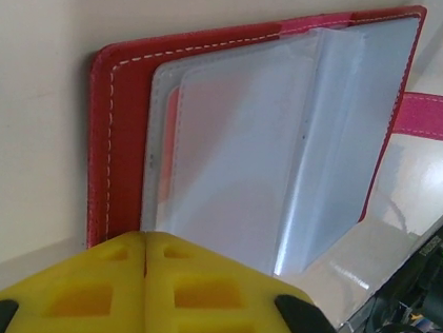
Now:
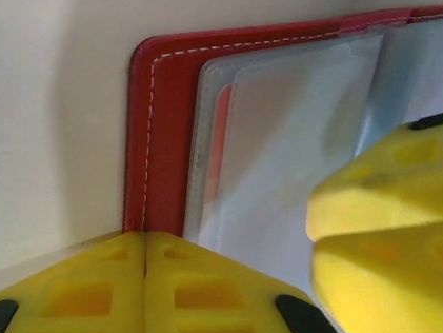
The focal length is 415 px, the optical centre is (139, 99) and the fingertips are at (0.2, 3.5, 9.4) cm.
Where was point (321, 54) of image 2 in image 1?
[262, 55]
